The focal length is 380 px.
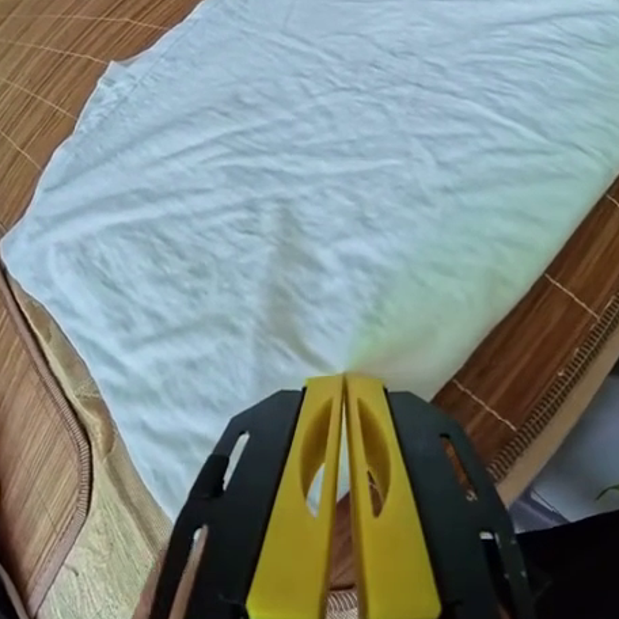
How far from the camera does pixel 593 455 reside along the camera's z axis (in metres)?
0.58

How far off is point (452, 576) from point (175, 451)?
0.509ft

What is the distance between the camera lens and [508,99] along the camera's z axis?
0.589 ft

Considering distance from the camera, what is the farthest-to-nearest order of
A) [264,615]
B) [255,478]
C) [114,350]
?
[114,350] → [255,478] → [264,615]

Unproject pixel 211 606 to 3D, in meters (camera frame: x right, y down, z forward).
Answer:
(-0.019, 0.051, 0.053)

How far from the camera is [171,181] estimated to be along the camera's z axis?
0.808 ft

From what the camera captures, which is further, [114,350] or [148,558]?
[114,350]

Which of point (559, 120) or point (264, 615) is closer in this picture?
point (264, 615)

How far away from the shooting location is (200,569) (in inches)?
2.36

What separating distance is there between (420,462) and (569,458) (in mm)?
738

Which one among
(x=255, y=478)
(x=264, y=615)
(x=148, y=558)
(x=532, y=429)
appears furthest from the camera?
(x=148, y=558)

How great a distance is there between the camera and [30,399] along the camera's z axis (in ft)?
0.84

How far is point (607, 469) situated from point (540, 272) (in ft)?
2.34

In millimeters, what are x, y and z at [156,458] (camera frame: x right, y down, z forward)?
(-80, 73, 180)

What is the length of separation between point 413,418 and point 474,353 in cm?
7.3

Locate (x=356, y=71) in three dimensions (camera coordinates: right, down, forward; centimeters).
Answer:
(2.6, -15.1, 22.2)

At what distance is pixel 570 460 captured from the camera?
59.4 centimetres

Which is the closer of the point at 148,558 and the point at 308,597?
the point at 308,597

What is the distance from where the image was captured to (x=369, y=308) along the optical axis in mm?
168

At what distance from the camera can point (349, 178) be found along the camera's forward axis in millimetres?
196

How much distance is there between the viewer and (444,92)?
0.19 meters

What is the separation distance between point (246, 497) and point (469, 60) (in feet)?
0.82

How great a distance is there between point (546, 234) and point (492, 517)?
135 millimetres
